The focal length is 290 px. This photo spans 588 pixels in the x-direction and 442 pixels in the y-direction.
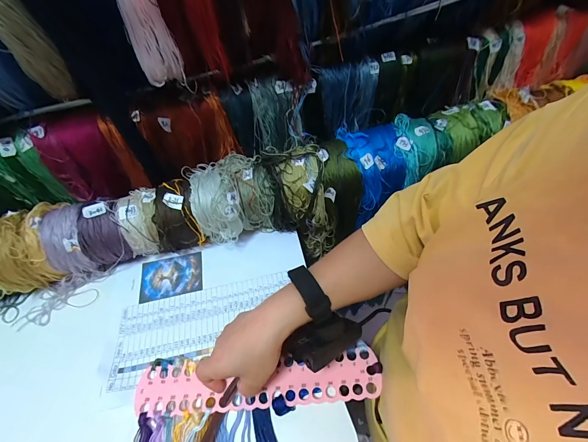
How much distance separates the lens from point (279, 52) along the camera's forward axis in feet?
1.554

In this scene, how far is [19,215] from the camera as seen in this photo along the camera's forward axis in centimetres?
43.1

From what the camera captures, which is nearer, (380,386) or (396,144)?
(380,386)

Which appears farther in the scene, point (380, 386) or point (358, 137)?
point (358, 137)

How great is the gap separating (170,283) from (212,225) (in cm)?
11.3

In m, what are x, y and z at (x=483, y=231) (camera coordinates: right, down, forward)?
(0.145, 0.008, 0.224)

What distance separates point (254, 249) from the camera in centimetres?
48.7

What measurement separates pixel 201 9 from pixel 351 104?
1.011 ft

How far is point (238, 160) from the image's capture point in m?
0.466

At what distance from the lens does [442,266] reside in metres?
0.251

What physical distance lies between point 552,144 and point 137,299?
1.659ft

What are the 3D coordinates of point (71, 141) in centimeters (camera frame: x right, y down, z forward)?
(-37.2, -13.2, 49.0)

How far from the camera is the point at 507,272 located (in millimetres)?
191

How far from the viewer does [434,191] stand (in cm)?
27.8

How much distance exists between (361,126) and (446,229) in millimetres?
425

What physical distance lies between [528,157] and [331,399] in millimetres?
309

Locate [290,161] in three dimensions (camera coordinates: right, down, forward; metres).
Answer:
(-0.006, -0.092, 0.453)

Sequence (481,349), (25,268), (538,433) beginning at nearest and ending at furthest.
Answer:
(538,433) < (481,349) < (25,268)

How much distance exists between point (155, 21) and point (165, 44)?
0.028 meters

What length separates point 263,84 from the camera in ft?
1.720

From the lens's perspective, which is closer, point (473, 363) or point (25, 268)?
point (473, 363)

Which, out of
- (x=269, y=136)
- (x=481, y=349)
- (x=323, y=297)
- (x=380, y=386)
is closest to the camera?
(x=481, y=349)

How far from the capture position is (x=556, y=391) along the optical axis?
15.9cm
